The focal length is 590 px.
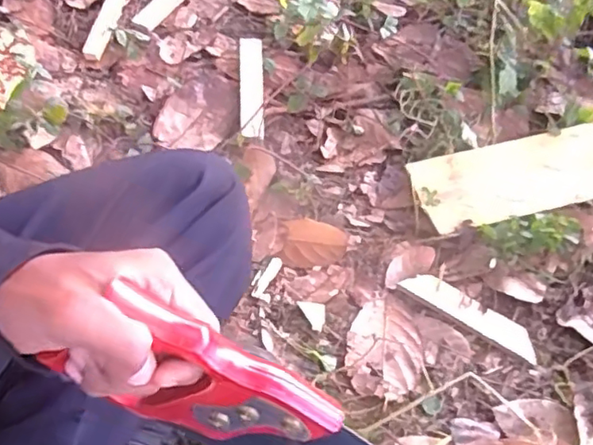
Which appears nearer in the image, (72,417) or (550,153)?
(72,417)

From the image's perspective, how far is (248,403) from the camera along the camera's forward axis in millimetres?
301

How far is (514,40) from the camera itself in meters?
0.88

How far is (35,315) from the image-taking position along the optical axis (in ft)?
0.86

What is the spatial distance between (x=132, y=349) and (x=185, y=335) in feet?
0.11

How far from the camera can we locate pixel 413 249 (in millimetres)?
738

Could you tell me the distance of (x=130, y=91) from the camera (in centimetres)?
85.3

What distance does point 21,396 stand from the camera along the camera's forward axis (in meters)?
0.44

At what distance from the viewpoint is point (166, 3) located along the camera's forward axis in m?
1.02

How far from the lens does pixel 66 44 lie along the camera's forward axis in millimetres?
887

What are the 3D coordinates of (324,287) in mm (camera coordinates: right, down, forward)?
(32, 76, 700)

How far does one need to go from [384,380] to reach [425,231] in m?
0.21

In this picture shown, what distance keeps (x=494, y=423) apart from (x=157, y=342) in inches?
17.36

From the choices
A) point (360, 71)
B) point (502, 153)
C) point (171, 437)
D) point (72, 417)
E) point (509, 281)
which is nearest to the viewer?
point (72, 417)

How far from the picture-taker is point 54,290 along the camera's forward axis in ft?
0.85

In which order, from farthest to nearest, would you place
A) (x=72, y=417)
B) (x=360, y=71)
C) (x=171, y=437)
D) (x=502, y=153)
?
1. (x=360, y=71)
2. (x=502, y=153)
3. (x=171, y=437)
4. (x=72, y=417)

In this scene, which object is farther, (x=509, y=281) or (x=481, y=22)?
(x=481, y=22)

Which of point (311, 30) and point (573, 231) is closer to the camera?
point (573, 231)

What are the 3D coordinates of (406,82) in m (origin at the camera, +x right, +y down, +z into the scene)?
(0.152, -0.195, 0.840)

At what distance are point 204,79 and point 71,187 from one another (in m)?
0.42

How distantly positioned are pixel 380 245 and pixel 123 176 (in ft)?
1.18

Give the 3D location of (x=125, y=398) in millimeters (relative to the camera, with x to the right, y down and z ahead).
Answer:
(-96, 99, 330)

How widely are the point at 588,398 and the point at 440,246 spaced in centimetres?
22.4
